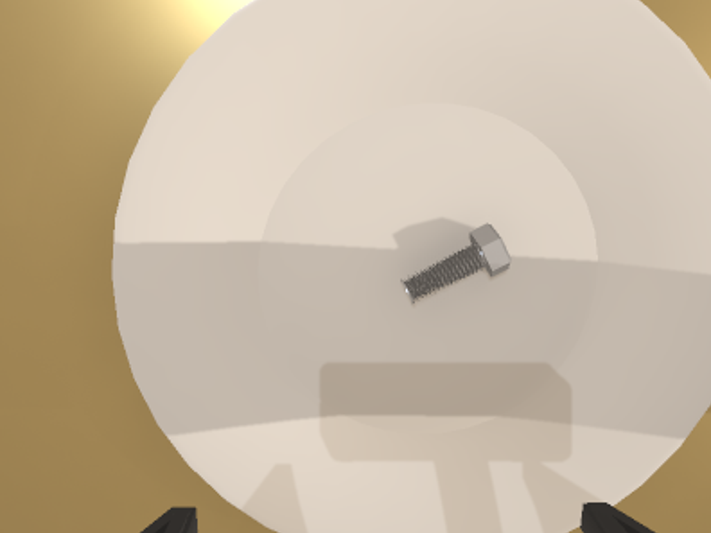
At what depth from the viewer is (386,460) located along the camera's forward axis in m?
0.216

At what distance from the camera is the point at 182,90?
173 millimetres

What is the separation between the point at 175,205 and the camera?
18.5 cm

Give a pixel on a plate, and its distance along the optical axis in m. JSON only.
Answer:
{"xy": [392, 180], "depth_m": 0.197}

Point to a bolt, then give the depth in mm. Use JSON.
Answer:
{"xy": [462, 264], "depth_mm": 193}

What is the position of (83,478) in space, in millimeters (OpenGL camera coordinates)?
(-108, -84, -221)

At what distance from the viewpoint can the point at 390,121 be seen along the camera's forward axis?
0.632ft

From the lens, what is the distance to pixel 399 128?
0.193m

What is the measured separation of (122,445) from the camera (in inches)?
8.62

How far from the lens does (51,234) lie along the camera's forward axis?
20.0 cm

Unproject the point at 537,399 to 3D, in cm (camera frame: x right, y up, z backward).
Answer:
(6.9, -5.0, -21.7)

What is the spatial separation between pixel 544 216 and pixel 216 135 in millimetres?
116

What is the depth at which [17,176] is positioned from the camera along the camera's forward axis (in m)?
0.195
